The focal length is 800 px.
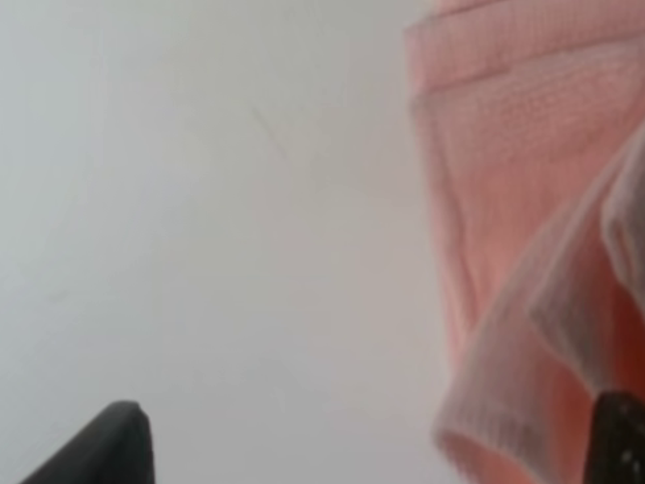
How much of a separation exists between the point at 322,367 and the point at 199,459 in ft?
0.146

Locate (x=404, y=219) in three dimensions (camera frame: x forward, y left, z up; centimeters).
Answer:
(20.4, -2.1, 0.6)

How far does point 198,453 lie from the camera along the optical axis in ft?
0.739

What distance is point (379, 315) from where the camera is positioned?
21.2 cm

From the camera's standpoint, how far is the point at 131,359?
0.219 metres

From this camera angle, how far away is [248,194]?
20.4 cm

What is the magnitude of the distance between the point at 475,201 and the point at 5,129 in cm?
11.6

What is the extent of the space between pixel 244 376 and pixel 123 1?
100 millimetres

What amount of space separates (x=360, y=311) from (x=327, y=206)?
1.18 inches

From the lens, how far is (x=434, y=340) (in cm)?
21.4

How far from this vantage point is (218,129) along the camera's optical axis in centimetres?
19.8

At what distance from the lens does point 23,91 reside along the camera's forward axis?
0.194m

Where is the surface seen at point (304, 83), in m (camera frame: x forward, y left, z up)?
(0.193, 0.004, 0.038)

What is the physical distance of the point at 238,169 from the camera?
0.662ft

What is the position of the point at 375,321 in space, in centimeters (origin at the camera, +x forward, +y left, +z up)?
(21.2, -1.4, -2.1)

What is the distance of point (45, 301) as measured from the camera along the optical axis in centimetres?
21.3
